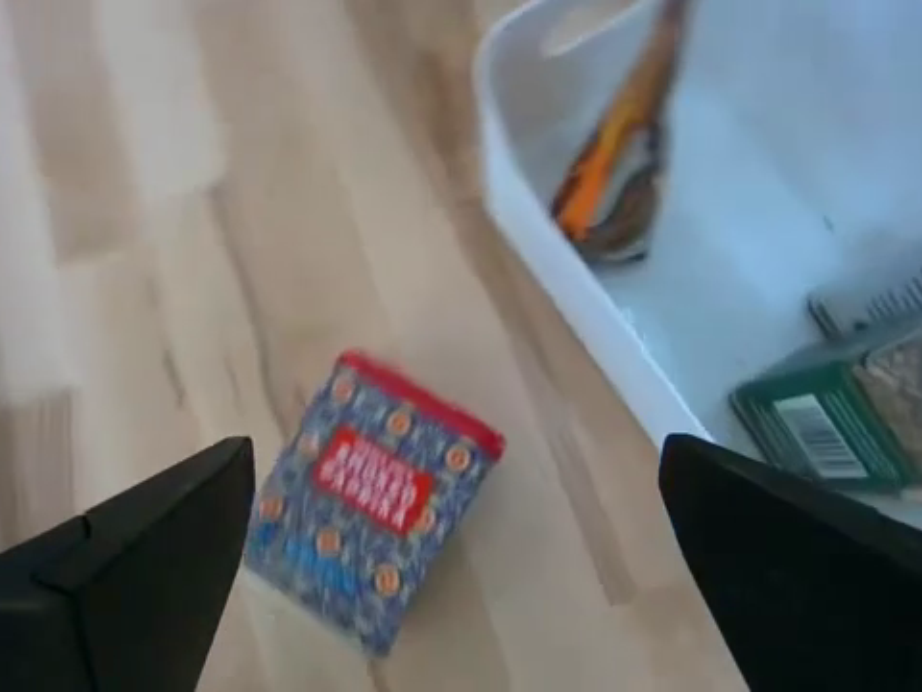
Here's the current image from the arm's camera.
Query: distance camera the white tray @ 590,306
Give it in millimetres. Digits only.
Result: 217
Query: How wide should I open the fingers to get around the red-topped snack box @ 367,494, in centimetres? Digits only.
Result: 6.0
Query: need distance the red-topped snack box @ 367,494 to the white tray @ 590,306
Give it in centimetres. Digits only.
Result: 10.0
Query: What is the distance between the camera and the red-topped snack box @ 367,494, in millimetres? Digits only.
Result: 203
